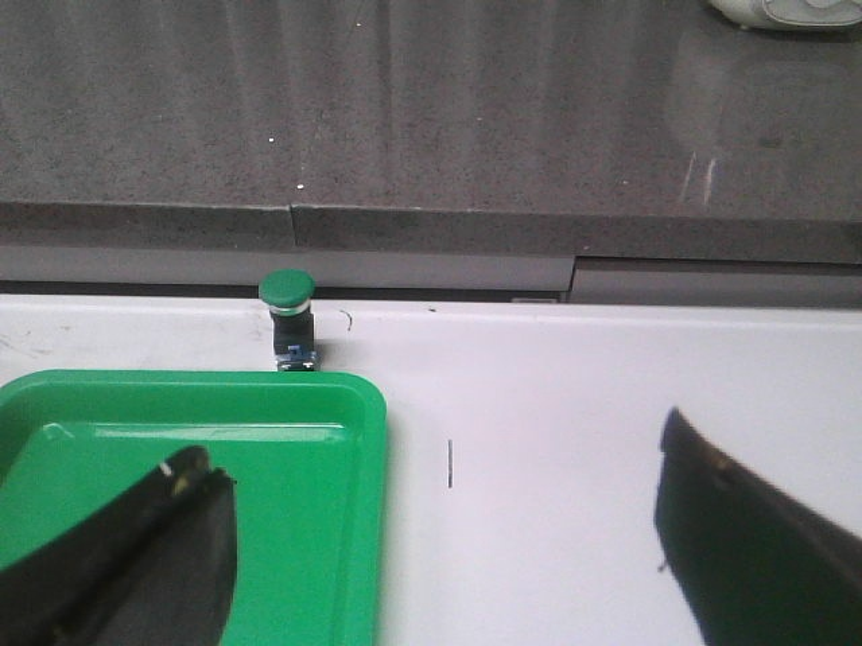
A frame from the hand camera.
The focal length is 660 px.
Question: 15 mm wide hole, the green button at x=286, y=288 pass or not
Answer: No.

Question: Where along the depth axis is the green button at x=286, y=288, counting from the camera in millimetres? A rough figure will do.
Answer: 456

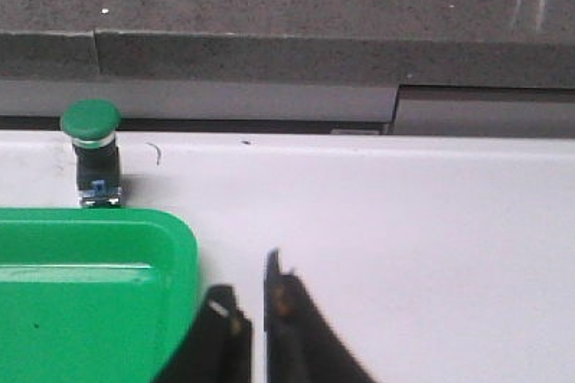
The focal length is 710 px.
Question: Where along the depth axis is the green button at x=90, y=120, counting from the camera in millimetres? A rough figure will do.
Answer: 458

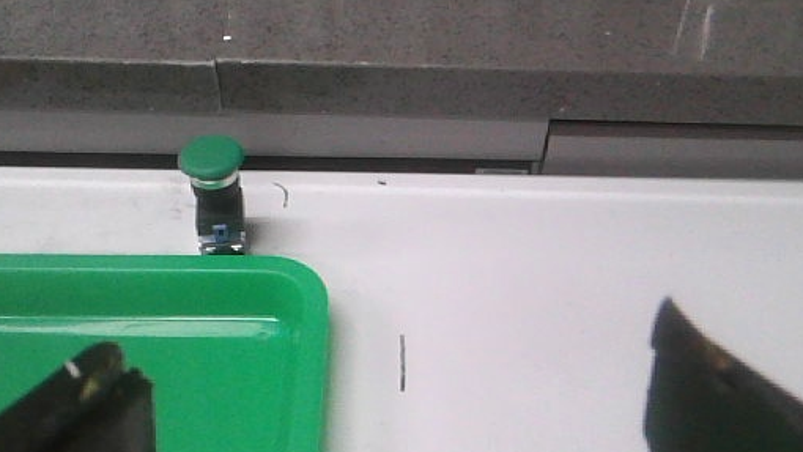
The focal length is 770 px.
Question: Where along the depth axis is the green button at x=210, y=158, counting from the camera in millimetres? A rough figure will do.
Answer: 455

